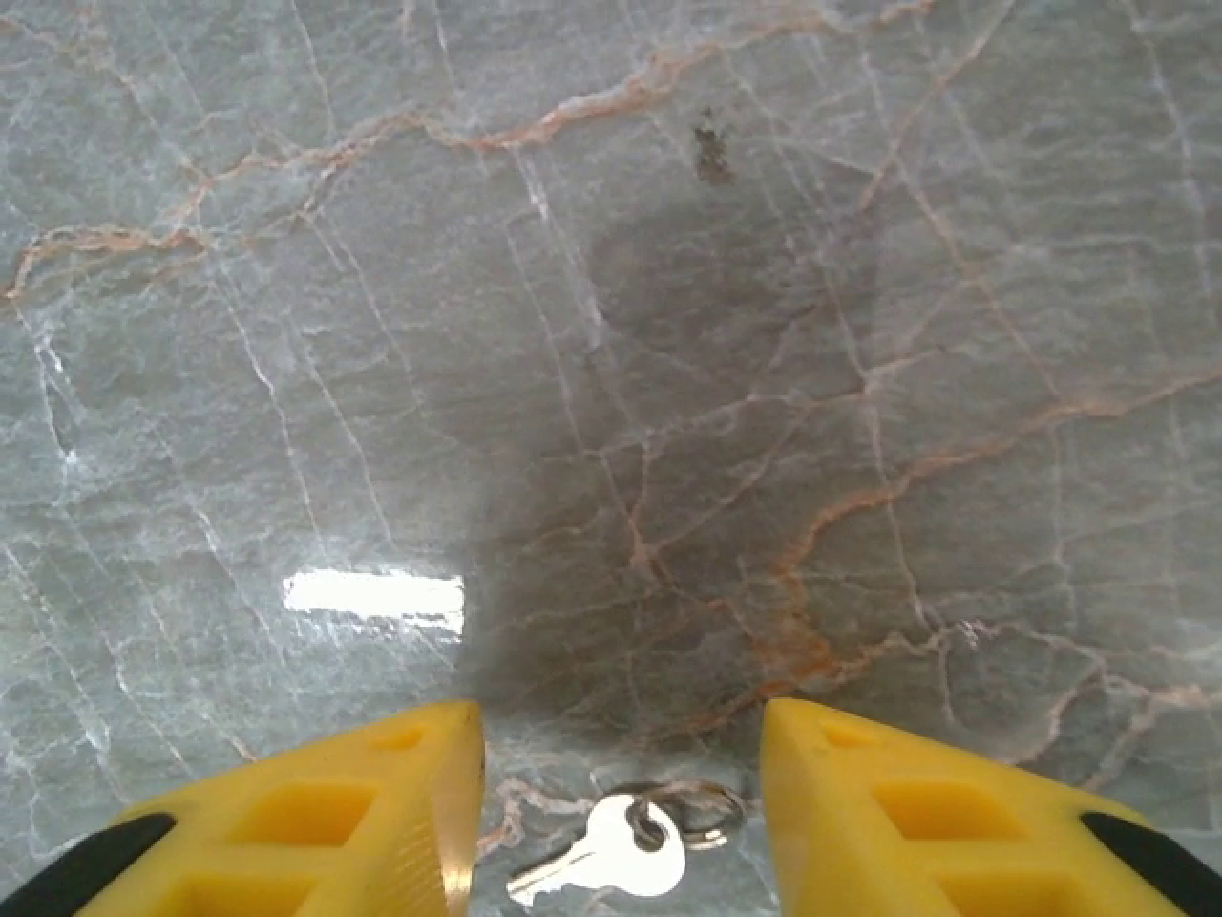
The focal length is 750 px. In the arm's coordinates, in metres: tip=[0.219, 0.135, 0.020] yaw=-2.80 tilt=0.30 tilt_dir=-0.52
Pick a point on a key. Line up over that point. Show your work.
Key: pixel (602, 856)
Going straight down, the gripper lands at: (632, 700)
Gap right in the image ≈ -0.004 m
Gap up in the image ≈ -0.025 m
Image right, in the arm's axes = (cos(yaw), sin(yaw)) = (cos(-2.80), sin(-2.80)) = (-0.942, -0.335)
Image up, in the arm's axes = (-sin(yaw), cos(yaw)) = (0.335, -0.942)
Move = gap right × image right + gap up × image up = -0.004 × (-0.942, -0.335) + (-0.025) × (0.335, -0.942) = (-0.005, 0.025) m
New position = tip + move = (0.219, 0.135) + (-0.005, 0.025) = (0.214, 0.160) m
Length of the move = √((-0.005)² + 0.025²) = 0.025 m
Lined up before moving (within 0.02 m)? 0.025 ≥ 0.02, so no
